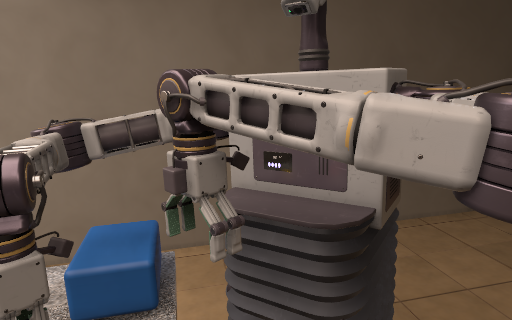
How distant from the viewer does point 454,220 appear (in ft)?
10.351

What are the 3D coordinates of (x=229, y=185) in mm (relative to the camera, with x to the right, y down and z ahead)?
(-204, 197, 2777)

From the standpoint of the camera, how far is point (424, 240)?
278.9 centimetres

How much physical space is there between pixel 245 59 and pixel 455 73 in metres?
1.800

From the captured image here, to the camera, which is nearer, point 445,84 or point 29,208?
point 29,208

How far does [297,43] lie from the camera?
2.676 meters

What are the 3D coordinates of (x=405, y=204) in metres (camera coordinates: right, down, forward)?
(1.318, 0.392, 3.174)

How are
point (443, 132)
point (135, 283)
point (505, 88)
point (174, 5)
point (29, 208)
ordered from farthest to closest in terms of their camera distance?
point (505, 88) > point (174, 5) > point (135, 283) > point (29, 208) > point (443, 132)

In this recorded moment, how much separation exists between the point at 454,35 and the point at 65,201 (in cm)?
327.1

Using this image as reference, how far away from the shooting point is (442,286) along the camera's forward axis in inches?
85.49

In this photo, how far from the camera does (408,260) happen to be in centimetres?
249.3

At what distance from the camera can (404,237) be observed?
2853 millimetres

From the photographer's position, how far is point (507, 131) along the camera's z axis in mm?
277

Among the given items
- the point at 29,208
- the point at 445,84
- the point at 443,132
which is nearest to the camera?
the point at 443,132

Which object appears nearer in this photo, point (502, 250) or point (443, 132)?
point (443, 132)

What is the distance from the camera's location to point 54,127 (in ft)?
2.427

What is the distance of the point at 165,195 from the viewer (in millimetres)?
2681

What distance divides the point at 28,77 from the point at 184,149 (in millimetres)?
2338

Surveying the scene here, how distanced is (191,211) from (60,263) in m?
2.472

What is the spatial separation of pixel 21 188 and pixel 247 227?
0.401 m

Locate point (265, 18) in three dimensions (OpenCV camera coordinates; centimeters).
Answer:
(6.8, -101.7, 258.8)

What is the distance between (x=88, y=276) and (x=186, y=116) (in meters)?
0.455

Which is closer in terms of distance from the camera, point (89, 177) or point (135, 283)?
point (135, 283)
